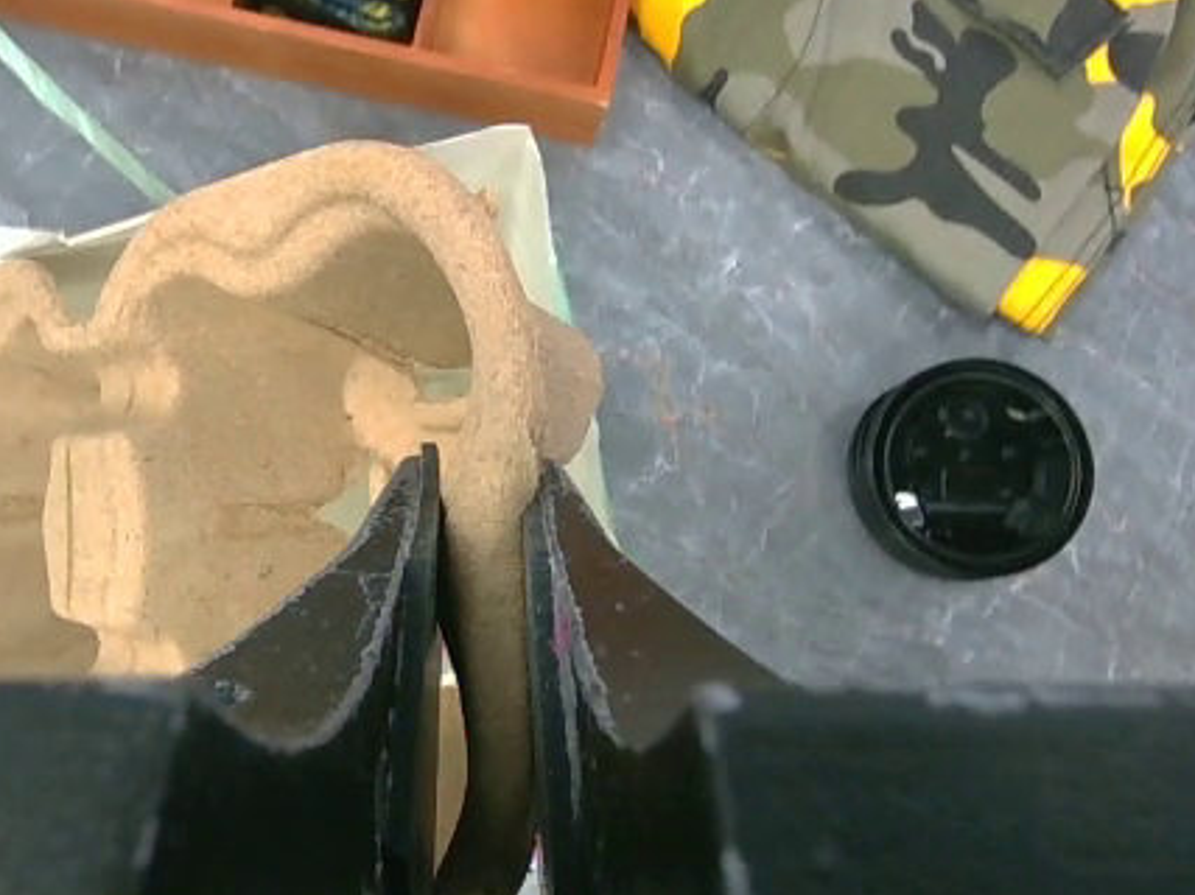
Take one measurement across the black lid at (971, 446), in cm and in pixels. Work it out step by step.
Real size ~ 8.9 cm
Opposite edges: (971, 362), (971, 577)
Apparent size = 577 - 362 = 215 px
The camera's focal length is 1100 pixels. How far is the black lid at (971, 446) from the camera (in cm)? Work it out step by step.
Depth = focal length * real size / apparent size = 1100 * 8.9 / 215 = 45.5 cm
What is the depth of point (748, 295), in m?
0.516
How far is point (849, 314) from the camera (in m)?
0.517
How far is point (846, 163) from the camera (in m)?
0.505
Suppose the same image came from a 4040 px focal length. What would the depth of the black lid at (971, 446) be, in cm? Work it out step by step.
Depth = focal length * real size / apparent size = 4040 * 8.9 / 215 = 167.2 cm
